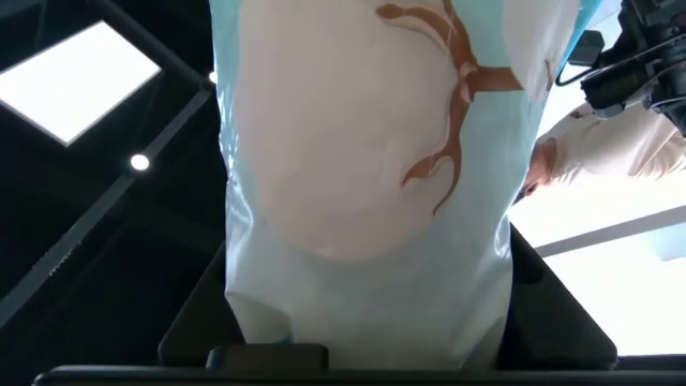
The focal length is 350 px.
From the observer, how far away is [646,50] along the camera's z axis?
1.330 ft

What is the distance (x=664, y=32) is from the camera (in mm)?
395

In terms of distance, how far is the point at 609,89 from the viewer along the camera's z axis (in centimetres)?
43.7

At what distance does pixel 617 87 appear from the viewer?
1.415 feet
